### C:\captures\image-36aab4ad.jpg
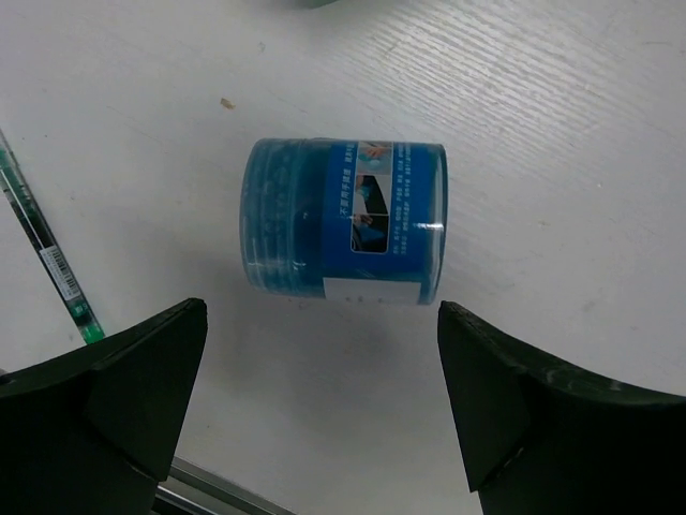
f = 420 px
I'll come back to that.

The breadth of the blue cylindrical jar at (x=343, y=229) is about 7.1 cm.
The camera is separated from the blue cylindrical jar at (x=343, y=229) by 14.1 cm.
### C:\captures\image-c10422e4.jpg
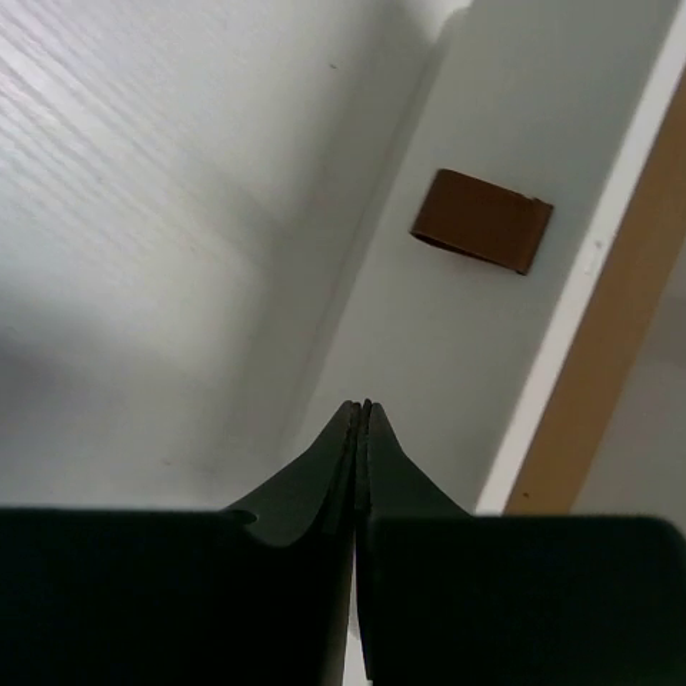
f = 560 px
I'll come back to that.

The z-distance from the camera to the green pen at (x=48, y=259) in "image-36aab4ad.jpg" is 22.3 cm.
